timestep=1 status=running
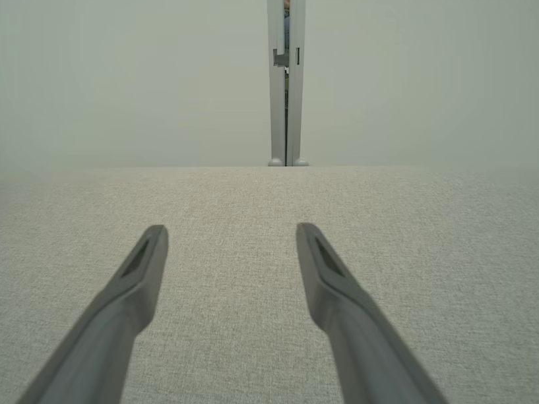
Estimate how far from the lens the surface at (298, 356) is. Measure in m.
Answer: 0.228 metres or so.
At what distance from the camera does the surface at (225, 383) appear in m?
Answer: Depth: 0.211 metres.
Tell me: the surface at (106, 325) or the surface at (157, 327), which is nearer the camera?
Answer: Going with the surface at (106, 325).
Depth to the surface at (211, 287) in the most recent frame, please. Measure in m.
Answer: Maybe 0.277 metres.
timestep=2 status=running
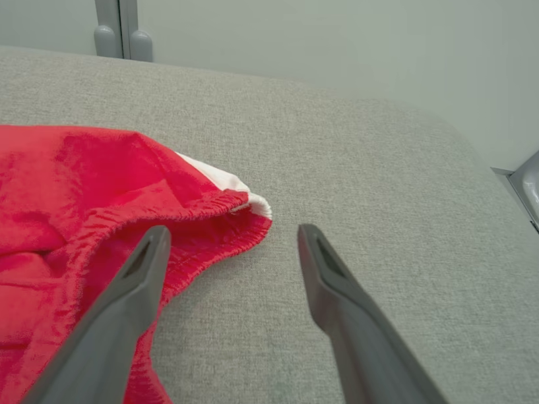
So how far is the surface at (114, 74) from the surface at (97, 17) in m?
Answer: Around 0.397 metres.
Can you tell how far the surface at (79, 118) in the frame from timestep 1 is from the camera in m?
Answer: The depth is 0.858 metres.
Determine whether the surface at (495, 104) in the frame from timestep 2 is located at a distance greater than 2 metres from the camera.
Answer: no
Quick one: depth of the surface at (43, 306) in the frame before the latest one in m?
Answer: Estimated at 0.257 metres.
